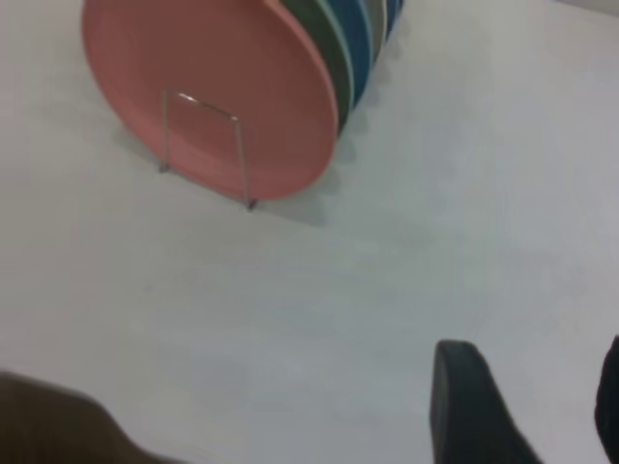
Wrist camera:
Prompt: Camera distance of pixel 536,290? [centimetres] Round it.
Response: 49

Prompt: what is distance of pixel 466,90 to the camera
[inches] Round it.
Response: 24

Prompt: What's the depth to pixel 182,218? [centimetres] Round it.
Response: 49

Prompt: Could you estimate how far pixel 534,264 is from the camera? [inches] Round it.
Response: 20

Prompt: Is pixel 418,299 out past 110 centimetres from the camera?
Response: nope

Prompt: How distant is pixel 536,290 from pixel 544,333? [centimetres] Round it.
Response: 4

